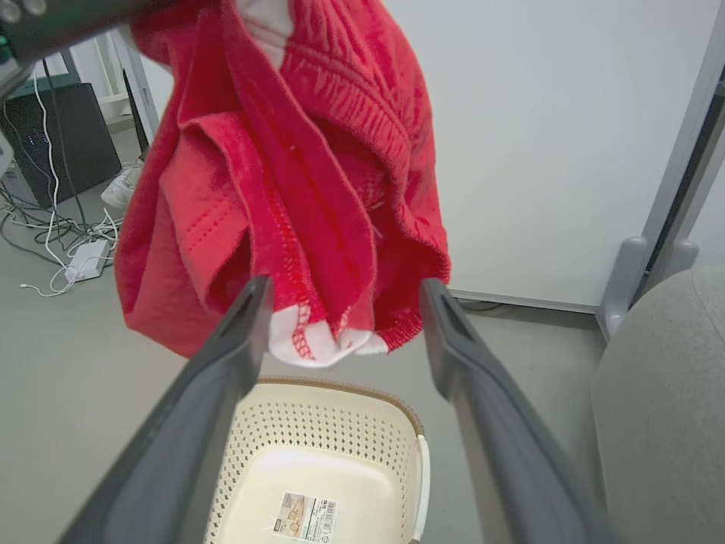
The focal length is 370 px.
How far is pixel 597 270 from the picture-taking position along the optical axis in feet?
2.330

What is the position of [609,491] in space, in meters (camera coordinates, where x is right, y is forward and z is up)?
(0.270, 0.401, -0.241)

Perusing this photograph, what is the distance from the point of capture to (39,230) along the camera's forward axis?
135.2cm

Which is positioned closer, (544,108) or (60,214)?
(544,108)

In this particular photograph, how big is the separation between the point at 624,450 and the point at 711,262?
0.474m

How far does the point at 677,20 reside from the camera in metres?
0.480

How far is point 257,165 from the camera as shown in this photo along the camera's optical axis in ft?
0.341

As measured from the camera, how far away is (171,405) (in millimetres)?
65

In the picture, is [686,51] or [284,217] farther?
[686,51]

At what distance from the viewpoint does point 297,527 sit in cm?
49.8

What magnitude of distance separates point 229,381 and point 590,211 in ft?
2.394

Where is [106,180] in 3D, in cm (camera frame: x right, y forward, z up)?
(-125.5, 173.3, 44.7)

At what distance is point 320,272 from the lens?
11.2 centimetres

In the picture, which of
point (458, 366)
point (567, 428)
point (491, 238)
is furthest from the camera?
point (491, 238)

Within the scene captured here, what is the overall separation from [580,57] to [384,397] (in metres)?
0.564

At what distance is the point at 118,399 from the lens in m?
0.704

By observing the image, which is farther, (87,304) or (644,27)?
(87,304)

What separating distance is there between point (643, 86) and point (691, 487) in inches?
20.96

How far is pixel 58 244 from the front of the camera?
125.1 cm

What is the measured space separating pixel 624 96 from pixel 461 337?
65.6 centimetres

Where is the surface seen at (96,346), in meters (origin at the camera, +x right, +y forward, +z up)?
(-0.624, 0.832, -0.175)

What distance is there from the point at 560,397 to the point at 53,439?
36.47 inches

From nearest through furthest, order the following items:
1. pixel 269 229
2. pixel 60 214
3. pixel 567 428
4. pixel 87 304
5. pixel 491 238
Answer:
1. pixel 269 229
2. pixel 567 428
3. pixel 491 238
4. pixel 87 304
5. pixel 60 214
